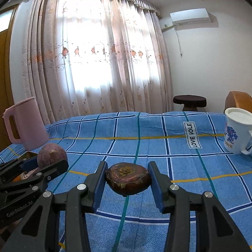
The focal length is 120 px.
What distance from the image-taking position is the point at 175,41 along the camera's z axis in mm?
1840

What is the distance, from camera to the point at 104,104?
1.35m

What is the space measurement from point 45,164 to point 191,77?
252.2 cm

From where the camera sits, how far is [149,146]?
30.3 cm

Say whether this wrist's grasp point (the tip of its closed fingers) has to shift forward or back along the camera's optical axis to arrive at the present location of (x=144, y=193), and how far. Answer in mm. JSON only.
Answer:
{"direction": "forward", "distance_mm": 47}

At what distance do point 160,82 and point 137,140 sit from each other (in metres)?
1.91

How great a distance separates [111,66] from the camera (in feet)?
4.28

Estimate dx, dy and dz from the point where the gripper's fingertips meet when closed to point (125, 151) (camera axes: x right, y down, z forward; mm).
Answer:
(-3, 21, 176)

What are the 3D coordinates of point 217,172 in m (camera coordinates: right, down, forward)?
(0.183, 0.089, 0.171)

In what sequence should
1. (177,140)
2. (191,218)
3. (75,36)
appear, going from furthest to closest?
(75,36) > (177,140) > (191,218)

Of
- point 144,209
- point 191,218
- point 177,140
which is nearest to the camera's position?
point 191,218

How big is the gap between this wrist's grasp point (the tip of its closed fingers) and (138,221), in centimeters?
9.0

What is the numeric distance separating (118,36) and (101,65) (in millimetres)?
508

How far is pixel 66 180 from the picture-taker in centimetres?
21.9

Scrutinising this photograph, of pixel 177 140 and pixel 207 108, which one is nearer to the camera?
pixel 177 140

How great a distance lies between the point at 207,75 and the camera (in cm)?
170.7

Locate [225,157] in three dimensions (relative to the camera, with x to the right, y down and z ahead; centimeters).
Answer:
(23.8, 7.0, 20.2)

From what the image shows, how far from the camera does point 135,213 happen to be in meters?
0.14

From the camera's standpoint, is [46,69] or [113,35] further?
[113,35]

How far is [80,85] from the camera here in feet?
3.69

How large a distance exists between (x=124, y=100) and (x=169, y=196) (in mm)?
1437

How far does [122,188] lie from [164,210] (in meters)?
0.04

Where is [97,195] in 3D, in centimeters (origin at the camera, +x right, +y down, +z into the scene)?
(-2.0, 4.9, 7.3)

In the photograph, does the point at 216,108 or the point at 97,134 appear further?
the point at 216,108

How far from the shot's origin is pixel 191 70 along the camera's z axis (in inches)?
75.08

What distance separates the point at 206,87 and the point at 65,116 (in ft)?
7.67

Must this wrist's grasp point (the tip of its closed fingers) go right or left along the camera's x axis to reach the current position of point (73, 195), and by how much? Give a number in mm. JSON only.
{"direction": "left", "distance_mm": 37}
